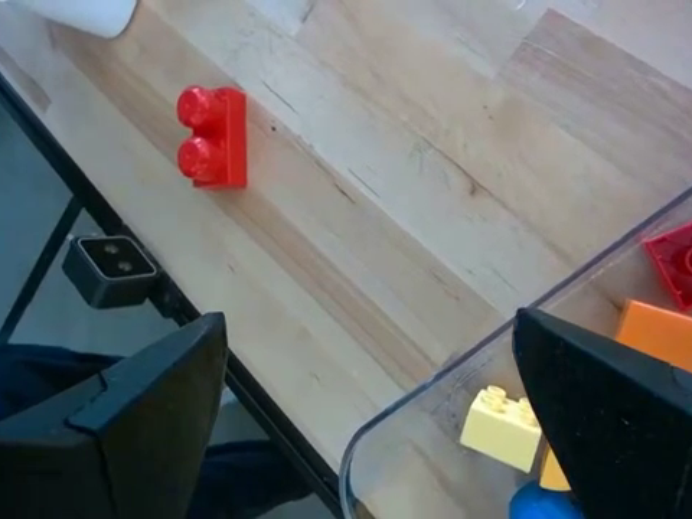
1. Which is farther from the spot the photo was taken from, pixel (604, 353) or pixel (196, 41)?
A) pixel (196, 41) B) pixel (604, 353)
A)
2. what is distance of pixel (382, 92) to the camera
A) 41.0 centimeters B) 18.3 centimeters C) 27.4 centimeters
C)
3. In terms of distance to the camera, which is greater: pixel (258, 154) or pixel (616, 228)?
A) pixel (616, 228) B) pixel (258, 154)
B)
